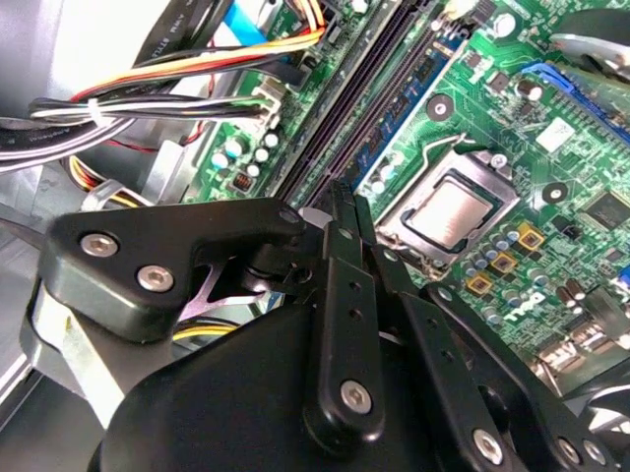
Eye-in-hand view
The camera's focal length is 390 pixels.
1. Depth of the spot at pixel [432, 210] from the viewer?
approx. 7.7 in
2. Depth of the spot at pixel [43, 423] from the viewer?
approx. 7.9 in
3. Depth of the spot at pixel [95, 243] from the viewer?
approx. 2.9 in
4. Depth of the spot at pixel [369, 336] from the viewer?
approx. 3.2 in
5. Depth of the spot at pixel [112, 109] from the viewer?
approx. 5.1 in
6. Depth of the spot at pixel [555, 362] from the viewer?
approx. 9.7 in
